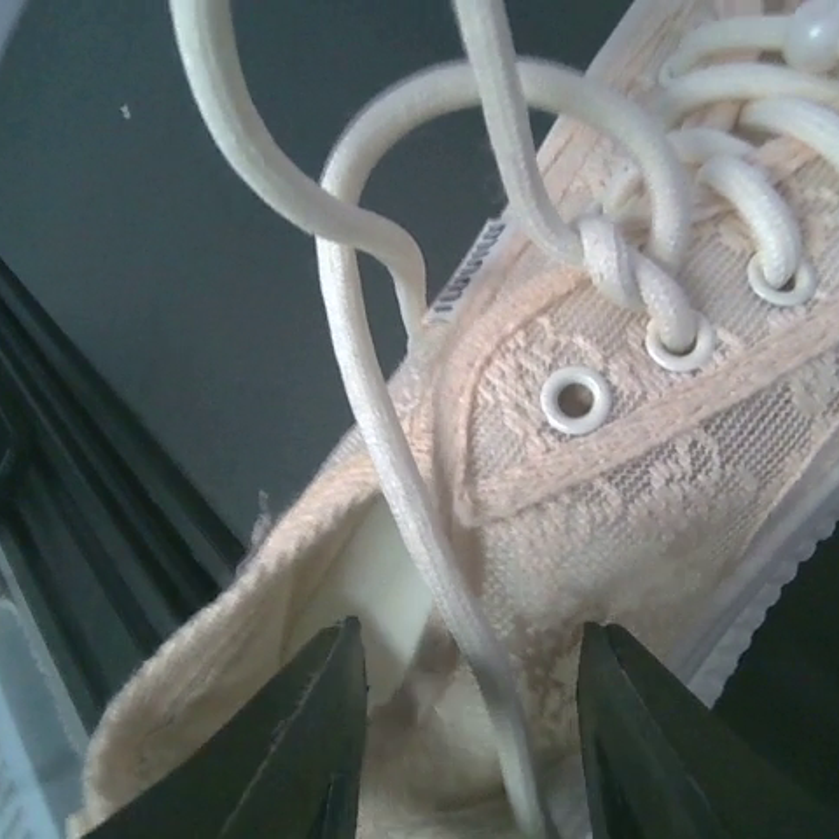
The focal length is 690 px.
Q1. Would panning the wrist camera slightly left bring the lacing located at x=818, y=35 nearer the image centre?
A1. no

Q2. To keep the small white tag located at x=446, y=306 from colliding with the shoe located at x=644, y=427, which sideways direction in the image should it not be moved, left or right?
A2. right

Q3. A tray lid slides in from the camera's right side. Which is hidden last: the small white tag located at x=446, y=306 or the lacing located at x=818, y=35?
A3. the small white tag

